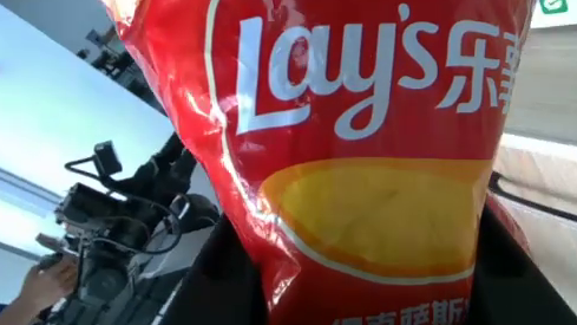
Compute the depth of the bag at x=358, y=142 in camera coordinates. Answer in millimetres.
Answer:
The camera is 65 millimetres from the bag at x=358, y=142.
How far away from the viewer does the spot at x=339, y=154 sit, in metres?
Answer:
About 0.066 metres.
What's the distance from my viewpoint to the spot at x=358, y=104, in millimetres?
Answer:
The depth is 64 millimetres.
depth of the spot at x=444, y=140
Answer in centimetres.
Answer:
I'd say 6.7 centimetres.
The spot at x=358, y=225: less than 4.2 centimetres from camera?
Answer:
No.
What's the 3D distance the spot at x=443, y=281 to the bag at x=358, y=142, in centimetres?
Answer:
Straight line: 3.2 centimetres.
